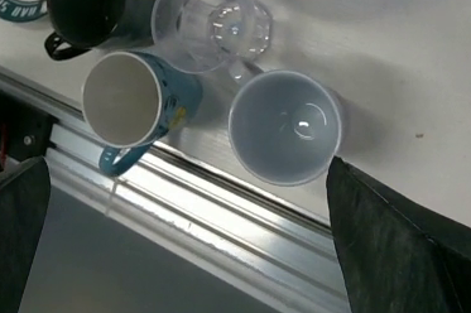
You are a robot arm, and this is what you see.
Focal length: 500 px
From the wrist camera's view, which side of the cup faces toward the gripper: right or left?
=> Right.
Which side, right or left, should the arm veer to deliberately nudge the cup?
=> Left.
